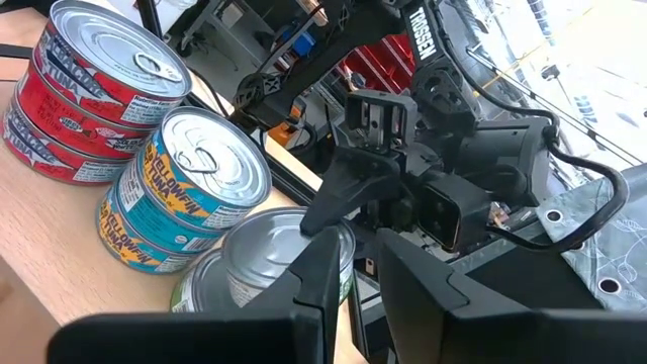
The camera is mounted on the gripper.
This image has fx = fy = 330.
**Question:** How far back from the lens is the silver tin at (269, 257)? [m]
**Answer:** Approx. 0.206 m.

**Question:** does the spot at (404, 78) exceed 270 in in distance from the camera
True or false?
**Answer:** False.

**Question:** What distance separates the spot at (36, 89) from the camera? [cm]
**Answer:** Approx. 19.0 cm.

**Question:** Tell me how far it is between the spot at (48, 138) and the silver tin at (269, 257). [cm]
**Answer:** Approx. 15.7 cm.

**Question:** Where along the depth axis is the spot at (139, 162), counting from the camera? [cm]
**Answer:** Approx. 20.3 cm.

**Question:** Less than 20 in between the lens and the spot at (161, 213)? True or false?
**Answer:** True.

